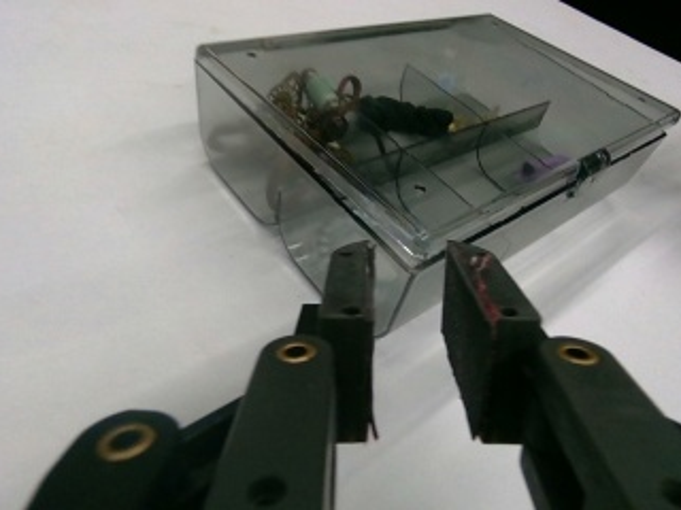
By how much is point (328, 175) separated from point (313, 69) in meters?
0.081

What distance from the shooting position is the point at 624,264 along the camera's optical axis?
0.215 metres

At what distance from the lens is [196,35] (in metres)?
0.284

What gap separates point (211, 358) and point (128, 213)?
71 millimetres

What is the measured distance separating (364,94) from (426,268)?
0.122m

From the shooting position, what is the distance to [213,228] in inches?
7.15

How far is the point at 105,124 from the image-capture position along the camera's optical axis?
211 mm

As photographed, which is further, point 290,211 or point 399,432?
point 290,211

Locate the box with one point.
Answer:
[424,137]

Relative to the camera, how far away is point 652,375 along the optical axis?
0.566ft

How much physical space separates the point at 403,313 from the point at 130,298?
89mm

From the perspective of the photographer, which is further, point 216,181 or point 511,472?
point 216,181

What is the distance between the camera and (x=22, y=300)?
147 mm

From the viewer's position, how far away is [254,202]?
18.3 cm

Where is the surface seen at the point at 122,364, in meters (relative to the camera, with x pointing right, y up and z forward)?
(-0.064, -0.032, 0.140)

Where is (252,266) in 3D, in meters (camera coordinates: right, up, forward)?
(-0.032, -0.004, 0.173)

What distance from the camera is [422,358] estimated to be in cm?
15.9

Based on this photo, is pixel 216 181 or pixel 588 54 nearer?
pixel 216 181
